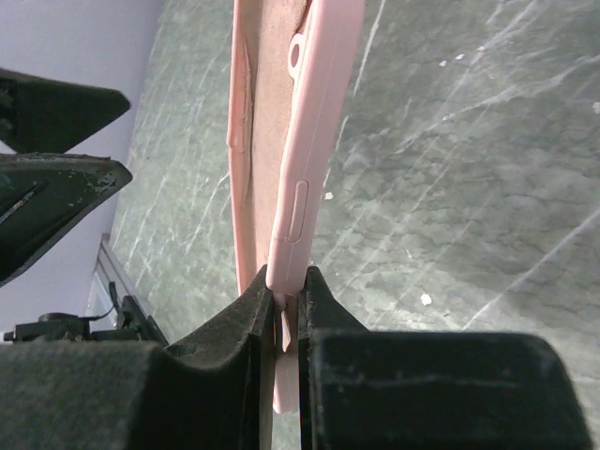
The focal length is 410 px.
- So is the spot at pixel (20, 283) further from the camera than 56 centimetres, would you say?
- yep
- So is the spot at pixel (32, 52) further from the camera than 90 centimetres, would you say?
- nope
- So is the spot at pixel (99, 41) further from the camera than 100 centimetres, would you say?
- nope
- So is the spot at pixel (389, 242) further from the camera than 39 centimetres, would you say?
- nope
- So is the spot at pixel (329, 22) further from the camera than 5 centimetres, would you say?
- yep
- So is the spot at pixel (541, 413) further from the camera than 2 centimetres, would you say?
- yep
